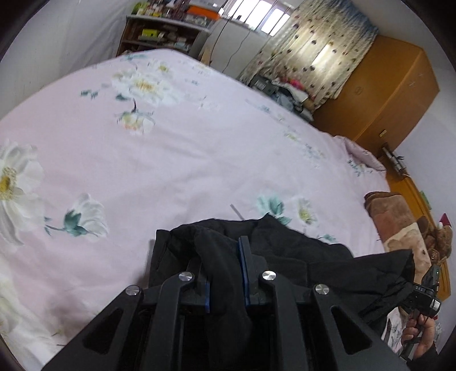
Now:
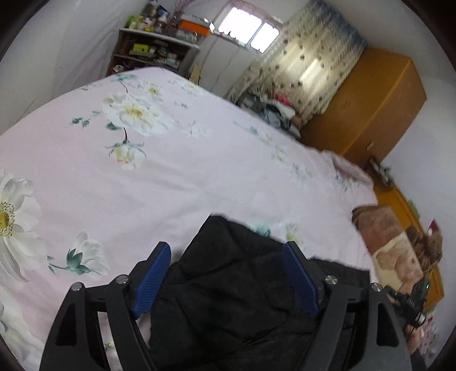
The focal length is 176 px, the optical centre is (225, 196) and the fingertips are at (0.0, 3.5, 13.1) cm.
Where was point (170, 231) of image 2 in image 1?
[177, 195]
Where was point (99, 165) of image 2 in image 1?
[106, 131]
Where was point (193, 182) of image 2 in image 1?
[203, 150]
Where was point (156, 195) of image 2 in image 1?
[164, 159]
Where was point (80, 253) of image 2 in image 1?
[79, 214]
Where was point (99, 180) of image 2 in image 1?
[105, 144]
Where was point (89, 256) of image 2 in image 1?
[88, 217]
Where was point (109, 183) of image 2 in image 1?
[115, 147]
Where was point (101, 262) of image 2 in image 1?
[100, 224]
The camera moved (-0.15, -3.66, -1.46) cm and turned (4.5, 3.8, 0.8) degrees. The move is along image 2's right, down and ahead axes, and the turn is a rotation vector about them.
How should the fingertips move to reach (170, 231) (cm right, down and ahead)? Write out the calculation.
Match in image 1: (177, 195)
Lens distortion: too large to triangulate
Depth by eye ≈ 26.8 cm
Right of the camera ≈ -8.8 cm
Down from the camera ≈ 5.7 cm
From the fingertips = (right, down, depth) - fingertips = (-8.8, 5.7, 26.8) - (0.0, 3.5, 13.1) = (-8.8, 2.2, 13.7) cm
Between the fingers? no
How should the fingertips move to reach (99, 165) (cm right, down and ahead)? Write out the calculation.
Match in image 1: (106, 131)
Lens distortion: too large to triangulate
Depth by eye ≈ 24.3 cm
Right of the camera ≈ -21.8 cm
Down from the camera ≈ -5.3 cm
From the fingertips = (right, down, depth) - fingertips = (-21.8, -5.3, 24.3) - (0.0, 3.5, 13.1) = (-21.8, -8.8, 11.2) cm
Between the fingers? no
